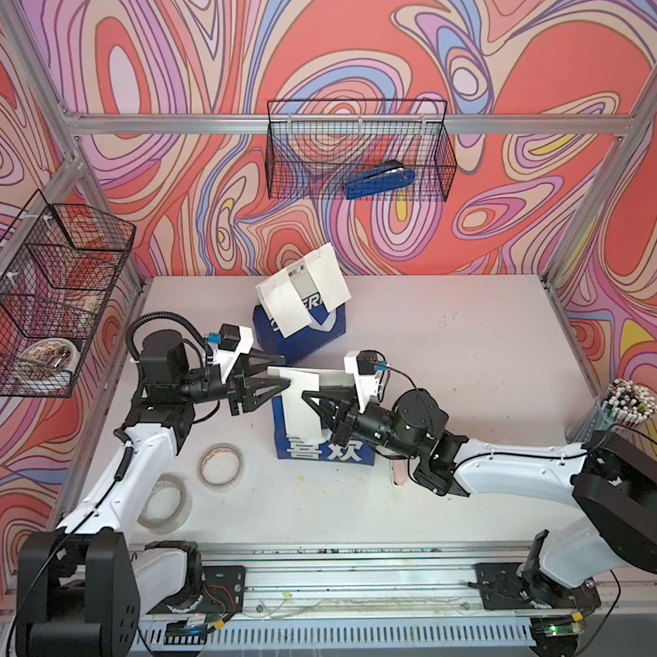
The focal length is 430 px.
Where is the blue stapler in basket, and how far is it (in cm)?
(392, 174), 90.3 cm
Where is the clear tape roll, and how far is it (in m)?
(168, 505), 0.835 m
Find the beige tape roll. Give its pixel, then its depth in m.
(221, 466), 0.890 m
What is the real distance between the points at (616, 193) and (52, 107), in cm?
122.4
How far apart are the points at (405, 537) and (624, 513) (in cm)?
44.9
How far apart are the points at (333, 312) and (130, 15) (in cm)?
67.5
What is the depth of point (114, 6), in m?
0.764
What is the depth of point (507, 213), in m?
1.108
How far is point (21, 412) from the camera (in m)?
0.807
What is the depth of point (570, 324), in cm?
118.4
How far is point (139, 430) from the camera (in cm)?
57.7
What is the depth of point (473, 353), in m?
1.062
